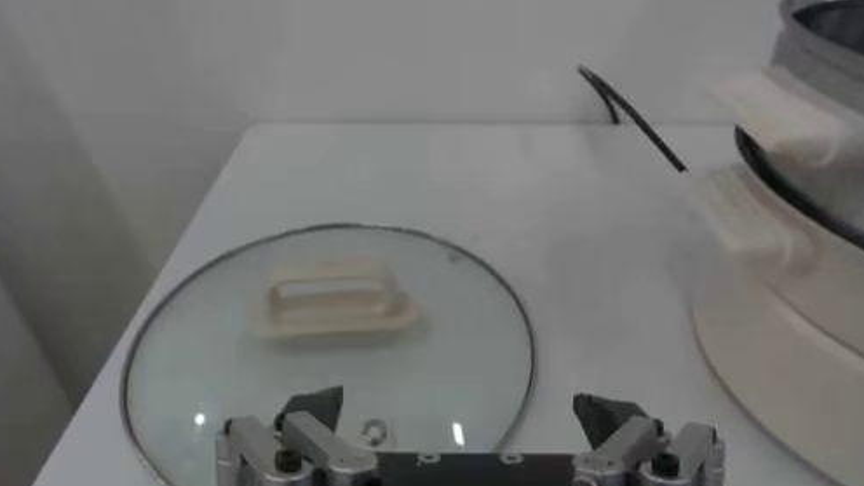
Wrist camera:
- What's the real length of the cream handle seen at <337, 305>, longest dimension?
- It's about 9.5 centimetres long.
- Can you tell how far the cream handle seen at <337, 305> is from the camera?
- 38.2 centimetres, roughly.
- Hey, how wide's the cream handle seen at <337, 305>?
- About 4.5 centimetres across.
